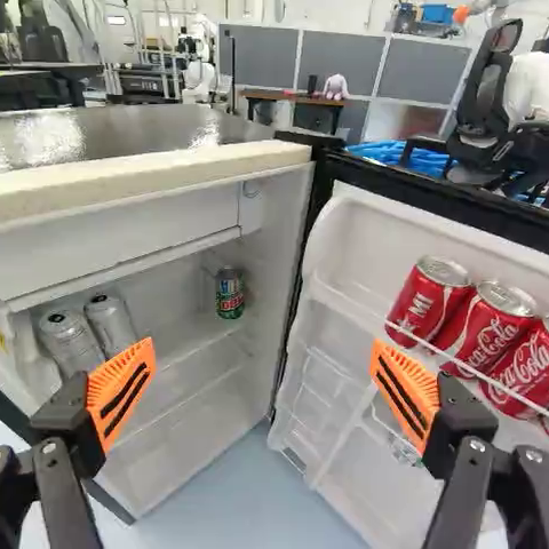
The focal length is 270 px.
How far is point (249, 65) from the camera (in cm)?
282.9
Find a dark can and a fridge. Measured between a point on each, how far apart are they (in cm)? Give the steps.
Dark can: at (432, 292), depth ≈ 28.0 cm
Fridge: at (21, 214), depth ≈ 20.9 cm
Difference in the image plane ≈ 36.7 cm
Depth difference = 28.0 − 20.9 = 7.1 cm
Straight-line distance = √(difference in the image plane² + depth difference²) = √(36.7² + 7.1²) = 37.4 cm
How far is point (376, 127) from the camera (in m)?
3.194
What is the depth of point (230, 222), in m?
0.462
